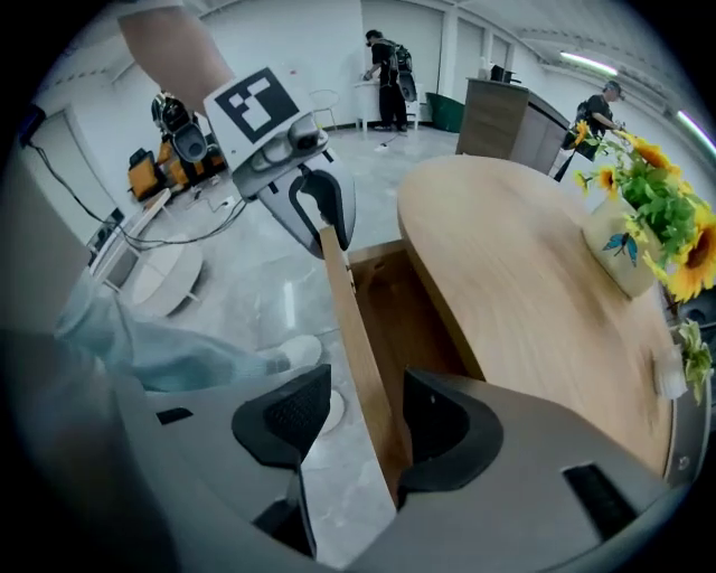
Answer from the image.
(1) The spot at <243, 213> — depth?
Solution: ~98.2 cm
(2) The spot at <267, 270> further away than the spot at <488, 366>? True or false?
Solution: true
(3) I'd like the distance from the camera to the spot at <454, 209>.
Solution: ~13.7 cm
